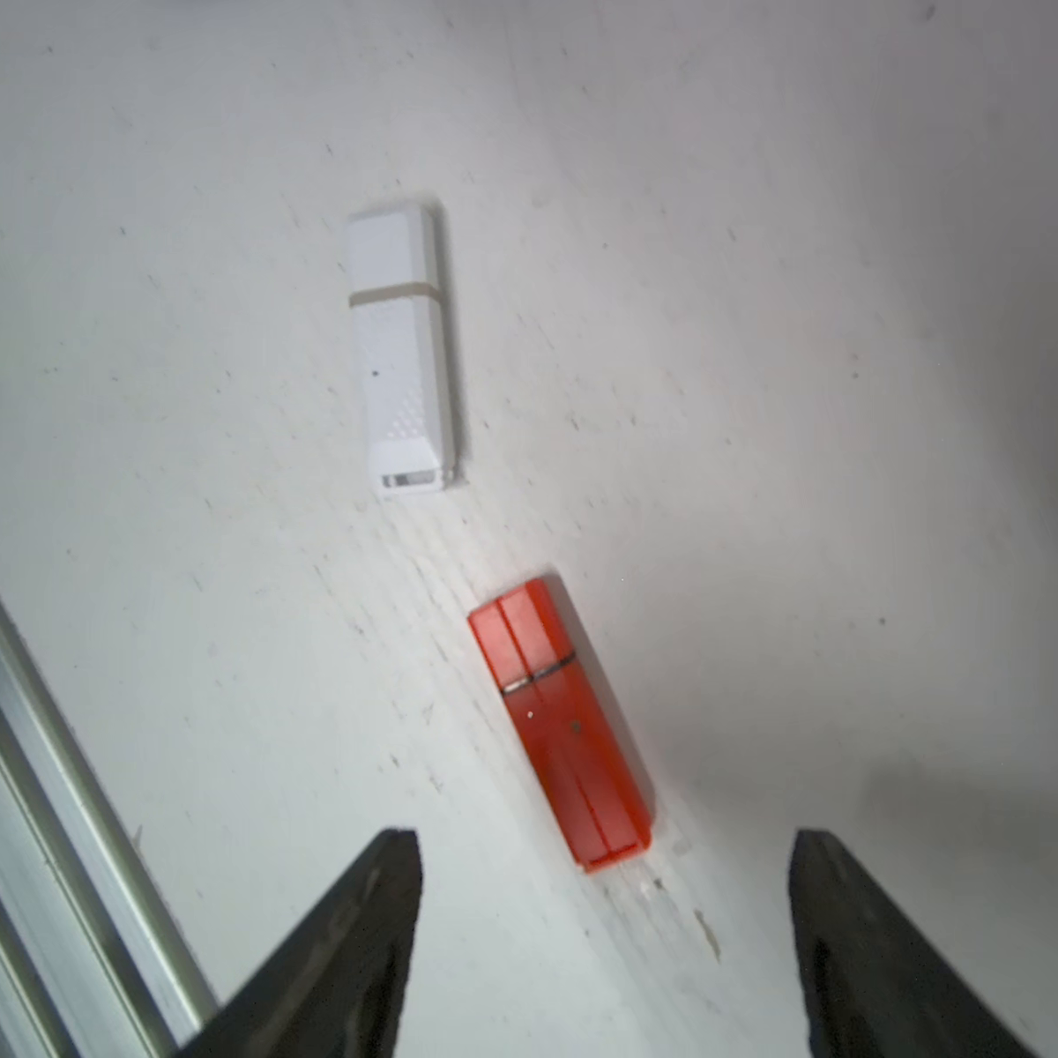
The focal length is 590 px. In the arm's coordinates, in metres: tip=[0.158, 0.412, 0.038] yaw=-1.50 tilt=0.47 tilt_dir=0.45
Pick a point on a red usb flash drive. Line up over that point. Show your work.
Red usb flash drive: pixel (561, 722)
Going straight down, the gripper lands at: (610, 799)
Gap right in the image ≈ -0.009 m
Gap up in the image ≈ 0.015 m
Image right, in the arm's axes = (cos(yaw), sin(yaw)) = (cos(-1.50), sin(-1.50)) = (0.071, -0.997)
Image up, in the arm's axes = (-sin(yaw), cos(yaw)) = (0.997, 0.071)
Move = gap right * image right + gap up * image up = -0.009 * (0.071, -0.997) + 0.015 * (0.997, 0.071) = (0.014, 0.010) m
Target = tip + move = (0.158, 0.412) + (0.014, 0.010) = (0.172, 0.422) m
Distance to move = sqrt(0.014^2 + 0.010^2) = 0.017 m
Lined up already (within 0.02 m)? 0.017 < 0.02, so yes
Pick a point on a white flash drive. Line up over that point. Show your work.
White flash drive: pixel (404, 347)
Going straight down, the gripper lands at: (610, 799)
Gap right in the image ≈ -0.041 m
Gap up in the image ≈ 0.083 m
Image right, in the arm's axes = (cos(yaw), sin(yaw)) = (cos(-1.50), sin(-1.50)) = (0.071, -0.997)
Image up, in the arm's axes = (-sin(yaw), cos(yaw)) = (0.997, 0.071)
Move = gap right * image right + gap up * image up = -0.041 * (0.071, -0.997) + 0.083 * (0.997, 0.071) = (0.080, 0.047) m
Target = tip + move = (0.158, 0.412) + (0.080, 0.047) = (0.238, 0.459) m
Distance to move = sqrt(0.080^2 + 0.047^2) = 0.093 m
Lined up already (within 0.02 m)? 0.093 >= 0.02, so no
